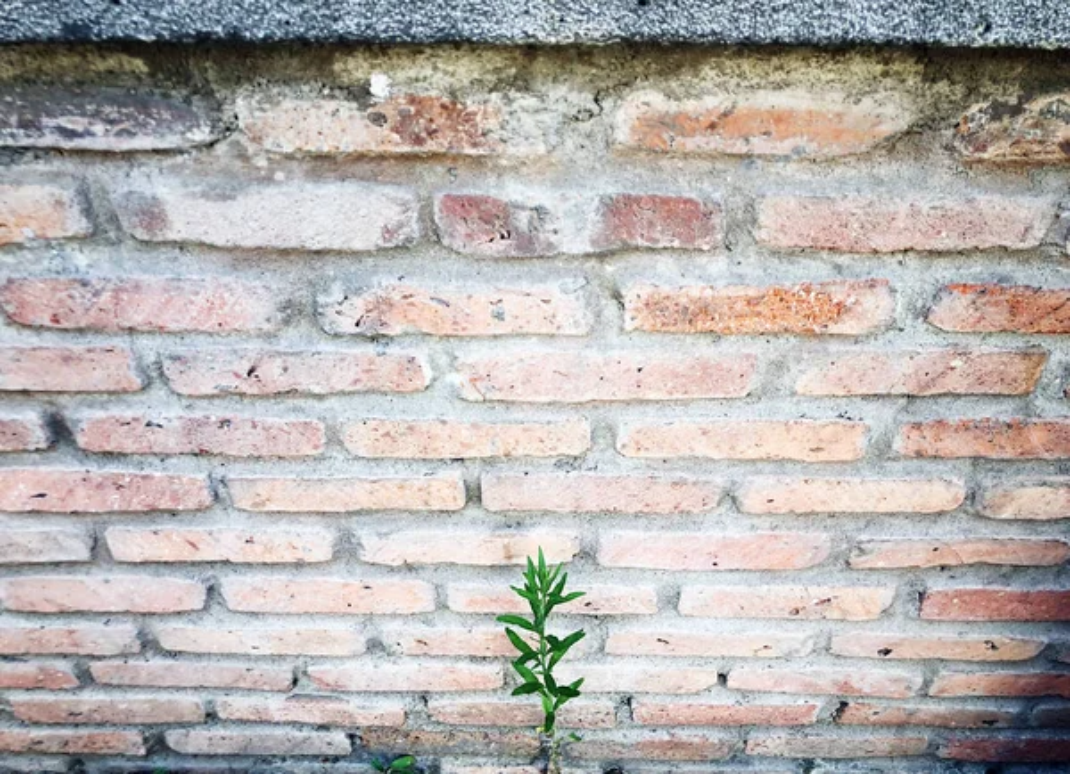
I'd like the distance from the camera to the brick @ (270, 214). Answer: 655mm
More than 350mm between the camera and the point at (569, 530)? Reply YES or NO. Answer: YES
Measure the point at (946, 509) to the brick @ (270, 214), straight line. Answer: 575mm
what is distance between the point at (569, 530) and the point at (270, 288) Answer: 310mm
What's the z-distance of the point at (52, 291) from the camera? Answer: 678mm
